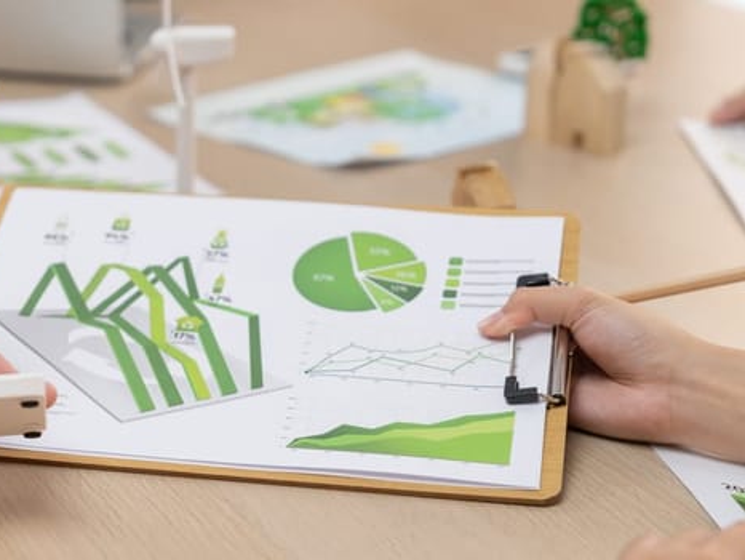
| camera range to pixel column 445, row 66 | 168.9 centimeters |
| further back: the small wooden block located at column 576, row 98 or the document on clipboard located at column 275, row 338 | the small wooden block |
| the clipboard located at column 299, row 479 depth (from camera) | 107.5 centimeters |
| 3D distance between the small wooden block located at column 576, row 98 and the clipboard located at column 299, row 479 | 52.1 centimeters |
